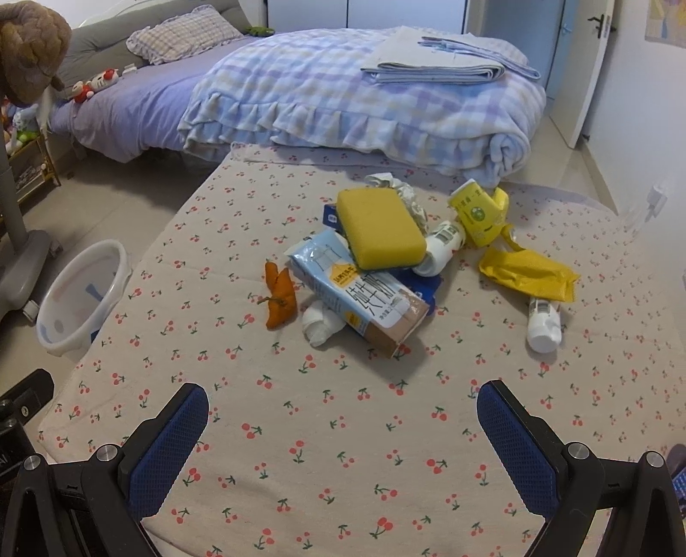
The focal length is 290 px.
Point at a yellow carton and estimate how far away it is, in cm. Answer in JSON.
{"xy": [477, 212], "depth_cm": 29.8}
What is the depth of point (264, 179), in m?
0.428
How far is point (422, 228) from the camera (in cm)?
33.9
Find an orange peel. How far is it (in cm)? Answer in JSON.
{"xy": [281, 296], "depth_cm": 28.3}
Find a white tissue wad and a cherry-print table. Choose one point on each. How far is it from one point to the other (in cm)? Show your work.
White tissue wad: pixel (317, 328), depth ≈ 26.2 cm
Cherry-print table: pixel (343, 429), depth ≈ 22.1 cm
Gap across the image ≈ 8.3 cm
Depth gap = 26.2 − 22.1 = 4.1 cm
Total distance = √(gap across the image² + depth gap²) = √(8.3² + 4.1²) = 9.3 cm
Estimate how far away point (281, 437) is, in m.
0.213
